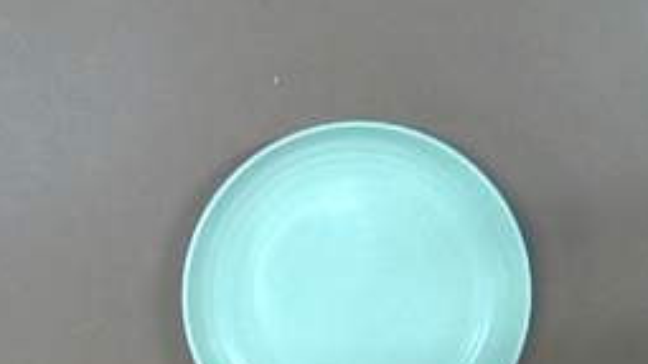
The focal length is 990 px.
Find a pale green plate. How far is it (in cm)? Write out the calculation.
Pixel: (357, 266)
Edge pixels: (184, 295), (529, 295)
Apparent size = 529 - 184 = 345 px
Actual size ~ 18.5 cm
Depth = focal length * actual size / apparent size = 990 * 18.5 / 345 = 53.1 cm
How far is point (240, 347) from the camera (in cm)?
54.4
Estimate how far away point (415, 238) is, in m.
0.536
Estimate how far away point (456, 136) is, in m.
0.530
